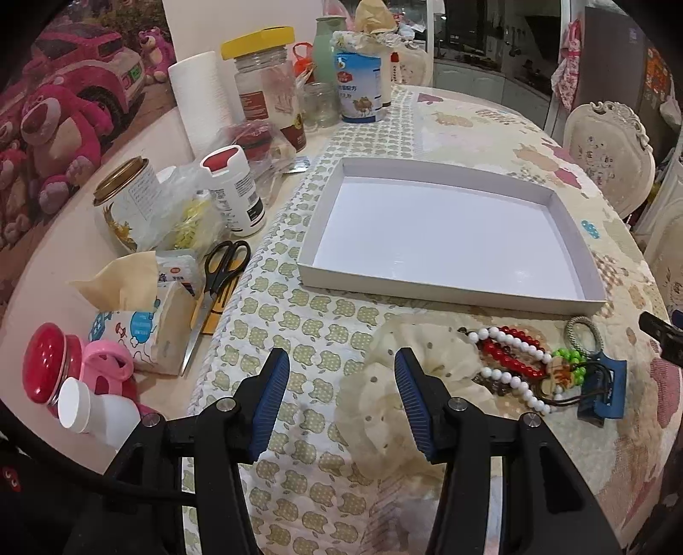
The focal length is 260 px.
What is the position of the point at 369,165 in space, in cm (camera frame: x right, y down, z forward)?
(4.0, -17.5, 34.6)

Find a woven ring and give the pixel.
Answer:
(583, 331)

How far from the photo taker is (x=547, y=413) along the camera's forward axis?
15.4 centimetres

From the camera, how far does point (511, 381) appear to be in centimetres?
17.1

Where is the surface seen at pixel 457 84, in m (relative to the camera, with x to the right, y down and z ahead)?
(1.397, -2.438, 2.225)

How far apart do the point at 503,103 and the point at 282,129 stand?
11.145 feet

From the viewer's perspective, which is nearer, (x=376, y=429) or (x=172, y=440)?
(x=172, y=440)

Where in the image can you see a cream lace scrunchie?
(384, 410)

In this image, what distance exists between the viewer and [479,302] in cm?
21.4

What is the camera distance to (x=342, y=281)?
234 millimetres

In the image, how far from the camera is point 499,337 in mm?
188

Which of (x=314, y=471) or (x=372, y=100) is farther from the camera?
(x=372, y=100)

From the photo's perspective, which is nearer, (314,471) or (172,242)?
(314,471)

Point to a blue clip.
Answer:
[602,393]

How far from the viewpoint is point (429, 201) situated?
12.49 inches

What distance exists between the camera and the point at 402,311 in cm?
23.3

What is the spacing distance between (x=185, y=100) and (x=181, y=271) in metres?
0.284

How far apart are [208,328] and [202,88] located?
35.5 cm

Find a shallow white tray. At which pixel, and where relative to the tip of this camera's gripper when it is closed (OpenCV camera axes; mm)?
(453, 292), offset (95, -30, 80)

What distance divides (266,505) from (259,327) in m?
0.158

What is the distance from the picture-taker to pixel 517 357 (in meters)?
0.192
